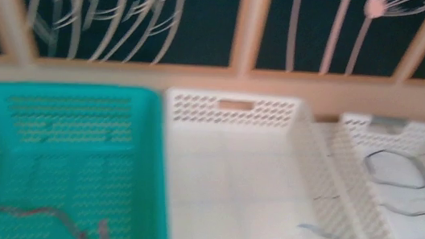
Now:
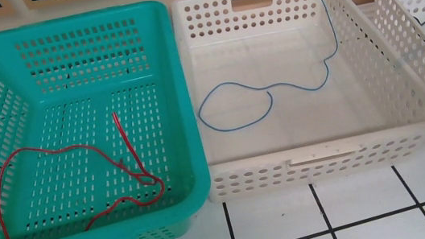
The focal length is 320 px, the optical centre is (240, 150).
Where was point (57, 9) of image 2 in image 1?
[58, 68]
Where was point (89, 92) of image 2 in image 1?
[66, 150]
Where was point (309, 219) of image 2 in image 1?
out of view
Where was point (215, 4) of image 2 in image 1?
[204, 99]
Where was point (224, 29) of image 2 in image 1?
[206, 119]
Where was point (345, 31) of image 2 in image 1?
[308, 152]
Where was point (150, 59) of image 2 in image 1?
[134, 134]
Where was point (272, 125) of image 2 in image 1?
[230, 226]
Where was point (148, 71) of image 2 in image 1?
[128, 143]
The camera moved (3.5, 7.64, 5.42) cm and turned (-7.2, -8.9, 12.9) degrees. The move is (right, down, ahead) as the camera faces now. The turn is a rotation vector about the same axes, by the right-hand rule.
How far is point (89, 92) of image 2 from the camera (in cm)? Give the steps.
Same point in image 1: (66, 150)
Lens distortion: small
Without the rotation = (66, 150) rotated by (7.2, 8.9, -12.9) degrees = (125, 142)
Parallax in y = 142 - 92 = 50 px
Pixels from centre = 142 - 150 = -8 px
Depth = (focal length · move down - pixels from centre · move ahead) / parallax = (320 · 7.64 - (-8) · 5.42) / 50 = (2444.8 - (-43.36)) / 50 = 2488.16 / 50 = 49.8 cm
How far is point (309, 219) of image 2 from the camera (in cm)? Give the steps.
Same point in image 1: out of view, so can't triangulate
Depth ≈ 33.6 cm
